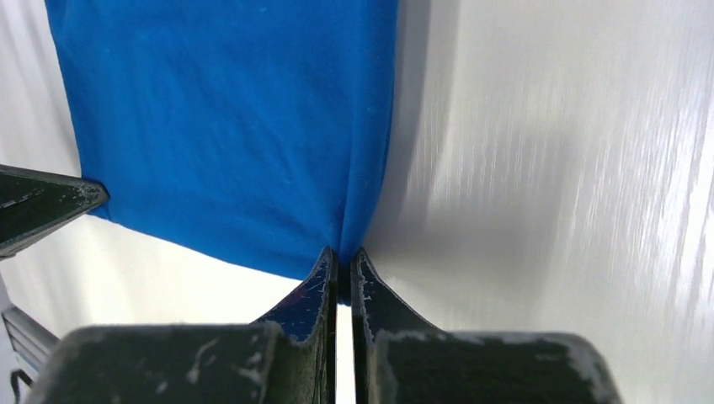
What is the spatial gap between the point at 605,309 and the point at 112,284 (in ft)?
1.147

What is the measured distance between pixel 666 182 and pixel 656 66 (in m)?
0.029

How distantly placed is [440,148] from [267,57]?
8.0 cm

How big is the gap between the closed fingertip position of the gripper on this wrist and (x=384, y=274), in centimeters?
1.6

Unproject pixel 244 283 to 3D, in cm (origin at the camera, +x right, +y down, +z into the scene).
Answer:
(-6.3, 4.2, 20.0)

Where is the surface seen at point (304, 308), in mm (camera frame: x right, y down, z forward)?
(-13, 24, 84)

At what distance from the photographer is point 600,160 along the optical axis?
0.326 ft

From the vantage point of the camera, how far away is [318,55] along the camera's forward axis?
0.439 feet

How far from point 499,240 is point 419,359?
9.7 cm

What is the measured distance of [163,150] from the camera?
20.4cm

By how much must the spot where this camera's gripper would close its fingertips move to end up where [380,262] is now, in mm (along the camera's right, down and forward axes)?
(13, 2, -2)

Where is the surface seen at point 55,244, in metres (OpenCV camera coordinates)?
(-0.308, 0.038, 0.365)

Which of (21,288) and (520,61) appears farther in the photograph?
(21,288)

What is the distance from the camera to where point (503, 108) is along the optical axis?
0.357ft

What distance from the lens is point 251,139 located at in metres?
0.163

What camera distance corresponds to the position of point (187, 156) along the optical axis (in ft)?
0.630

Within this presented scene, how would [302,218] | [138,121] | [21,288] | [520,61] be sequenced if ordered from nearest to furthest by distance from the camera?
[520,61] → [302,218] → [138,121] → [21,288]

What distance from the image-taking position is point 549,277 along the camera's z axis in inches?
4.52

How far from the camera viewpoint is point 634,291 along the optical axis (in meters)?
0.103

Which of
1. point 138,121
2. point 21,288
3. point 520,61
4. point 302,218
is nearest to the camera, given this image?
point 520,61

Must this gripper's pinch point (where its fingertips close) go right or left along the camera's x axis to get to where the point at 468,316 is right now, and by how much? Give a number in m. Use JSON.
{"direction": "right", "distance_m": 0.044}

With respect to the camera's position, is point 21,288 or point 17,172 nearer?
point 17,172

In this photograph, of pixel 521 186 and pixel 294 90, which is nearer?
pixel 521 186

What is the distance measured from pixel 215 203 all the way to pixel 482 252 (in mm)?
133

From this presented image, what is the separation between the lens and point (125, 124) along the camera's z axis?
0.722 feet

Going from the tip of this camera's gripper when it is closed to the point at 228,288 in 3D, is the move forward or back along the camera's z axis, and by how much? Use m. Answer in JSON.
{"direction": "forward", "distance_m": 0.062}
